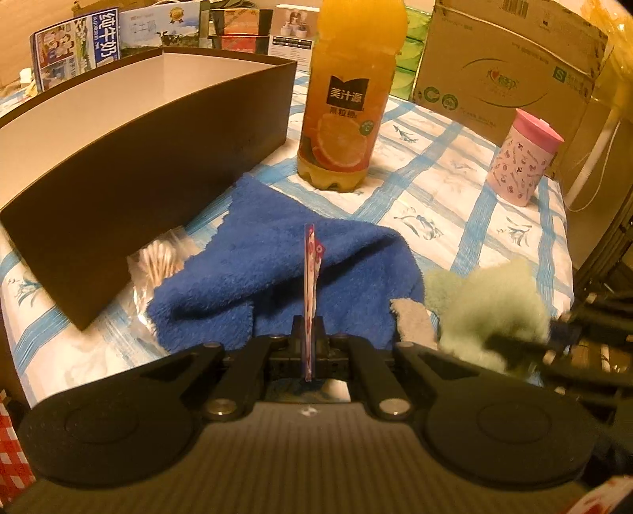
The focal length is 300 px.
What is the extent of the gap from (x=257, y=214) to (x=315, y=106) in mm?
125

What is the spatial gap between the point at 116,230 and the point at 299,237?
0.14 m

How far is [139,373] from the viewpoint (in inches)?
2.66

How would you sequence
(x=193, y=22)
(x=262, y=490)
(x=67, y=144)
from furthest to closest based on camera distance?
(x=193, y=22) > (x=67, y=144) > (x=262, y=490)

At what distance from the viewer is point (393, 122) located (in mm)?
510

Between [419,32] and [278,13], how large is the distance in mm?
370

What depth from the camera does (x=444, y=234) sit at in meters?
0.31

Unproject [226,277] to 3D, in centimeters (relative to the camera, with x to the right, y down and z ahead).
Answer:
(-4.9, 1.6, 16.9)

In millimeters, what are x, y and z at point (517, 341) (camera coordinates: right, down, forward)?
(126, 55, 140)

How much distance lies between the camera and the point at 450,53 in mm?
505

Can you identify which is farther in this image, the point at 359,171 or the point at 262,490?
the point at 359,171

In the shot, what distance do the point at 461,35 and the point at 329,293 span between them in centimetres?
64.8

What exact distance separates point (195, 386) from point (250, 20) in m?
0.92

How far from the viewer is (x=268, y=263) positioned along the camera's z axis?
0.608 feet

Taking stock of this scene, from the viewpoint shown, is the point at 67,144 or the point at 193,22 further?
the point at 193,22

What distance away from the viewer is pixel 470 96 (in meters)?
0.54

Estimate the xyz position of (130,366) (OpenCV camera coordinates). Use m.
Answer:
(-0.122, 0.079, 0.164)

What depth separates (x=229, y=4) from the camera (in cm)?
114.3

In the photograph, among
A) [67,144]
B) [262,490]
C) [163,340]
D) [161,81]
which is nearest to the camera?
[262,490]

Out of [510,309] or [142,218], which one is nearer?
[510,309]

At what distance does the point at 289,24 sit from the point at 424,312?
0.78m

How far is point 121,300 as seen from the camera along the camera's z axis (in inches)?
7.69

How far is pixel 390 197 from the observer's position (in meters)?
0.34
